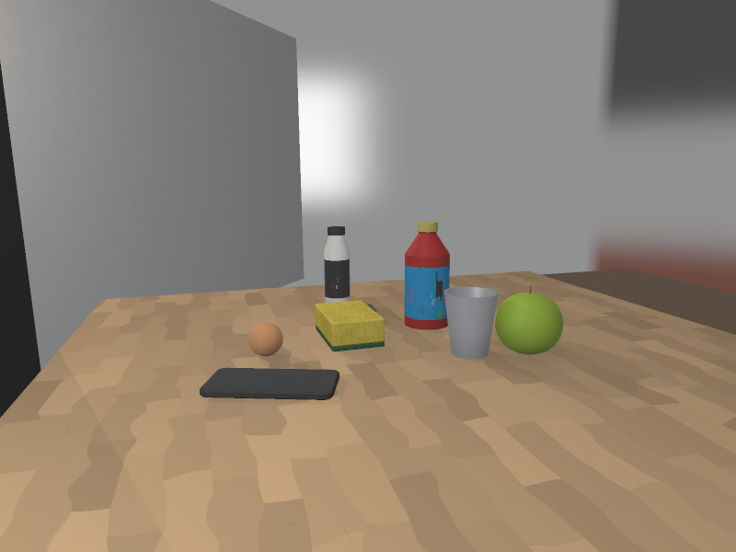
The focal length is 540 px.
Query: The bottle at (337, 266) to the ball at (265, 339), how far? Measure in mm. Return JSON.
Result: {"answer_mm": 280}
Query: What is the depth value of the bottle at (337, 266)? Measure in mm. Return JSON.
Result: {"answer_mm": 914}
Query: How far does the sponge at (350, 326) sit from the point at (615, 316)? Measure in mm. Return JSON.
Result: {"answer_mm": 445}
